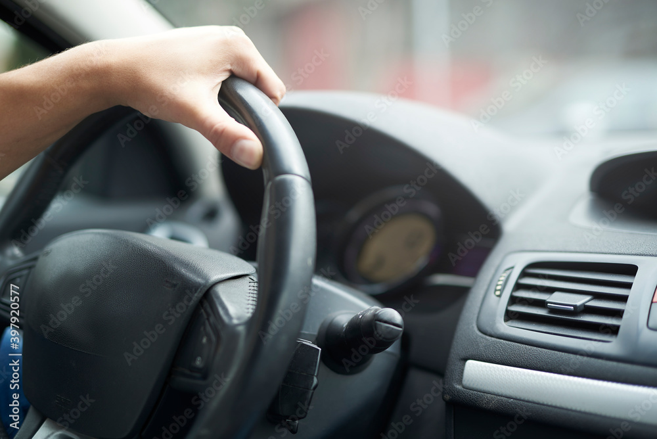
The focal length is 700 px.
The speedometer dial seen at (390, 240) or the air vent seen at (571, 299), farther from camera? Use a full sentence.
Out of the speedometer dial seen at (390, 240) and the air vent seen at (571, 299), the one further from the camera is the speedometer dial.
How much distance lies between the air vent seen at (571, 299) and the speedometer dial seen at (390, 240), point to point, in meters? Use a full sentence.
The direct distance between the air vent seen at (571, 299) and the speedometer dial seen at (390, 240) works out to 0.341 meters.
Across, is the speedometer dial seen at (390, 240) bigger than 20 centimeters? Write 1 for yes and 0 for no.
0
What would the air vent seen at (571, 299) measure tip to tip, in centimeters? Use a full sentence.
The overall length of the air vent seen at (571, 299) works out to 10.5 centimeters.
